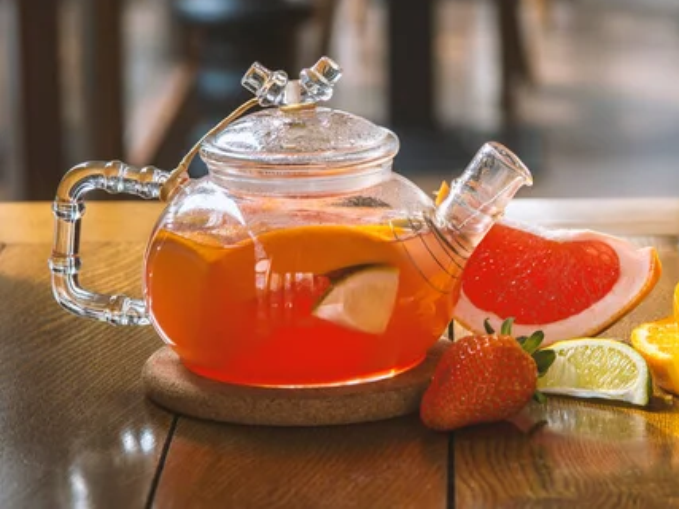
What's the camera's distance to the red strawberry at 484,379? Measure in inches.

35 inches.

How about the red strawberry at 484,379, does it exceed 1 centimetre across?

Yes.

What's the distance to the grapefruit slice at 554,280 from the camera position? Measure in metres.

1.00 metres.

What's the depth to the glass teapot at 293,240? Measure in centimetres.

90 centimetres.

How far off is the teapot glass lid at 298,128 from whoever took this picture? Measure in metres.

0.92 metres.

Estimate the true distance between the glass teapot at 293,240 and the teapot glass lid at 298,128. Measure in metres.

0.05 metres.

